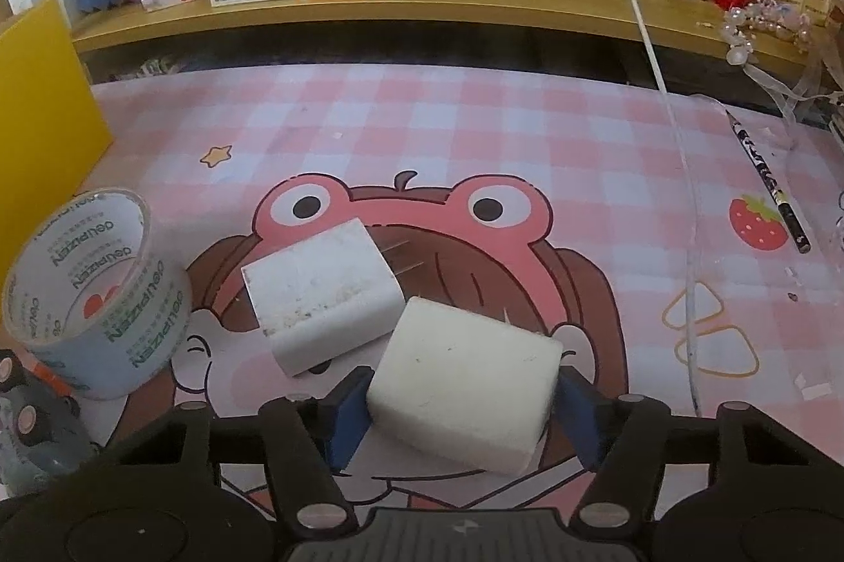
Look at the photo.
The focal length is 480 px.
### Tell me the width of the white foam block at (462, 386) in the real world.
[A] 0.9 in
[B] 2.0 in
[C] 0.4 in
B

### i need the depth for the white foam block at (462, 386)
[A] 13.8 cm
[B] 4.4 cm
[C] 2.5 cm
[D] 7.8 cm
A

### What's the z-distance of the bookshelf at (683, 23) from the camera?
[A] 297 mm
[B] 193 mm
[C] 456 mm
A

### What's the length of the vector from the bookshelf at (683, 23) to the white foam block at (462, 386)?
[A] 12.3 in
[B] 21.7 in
A

